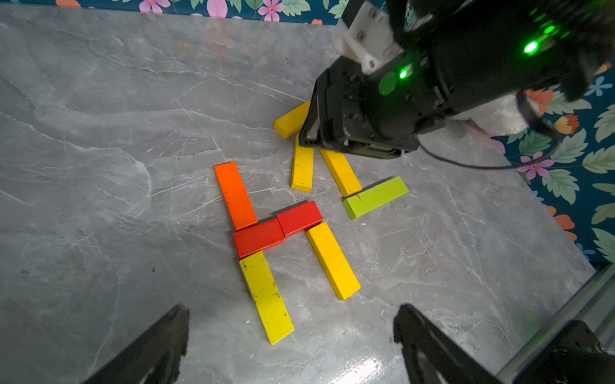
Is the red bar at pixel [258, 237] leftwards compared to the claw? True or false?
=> True
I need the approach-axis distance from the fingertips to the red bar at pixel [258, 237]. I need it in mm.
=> The red bar at pixel [258, 237]: 151 mm.
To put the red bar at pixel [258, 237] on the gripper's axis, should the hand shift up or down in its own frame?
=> It's down in the gripper's frame.
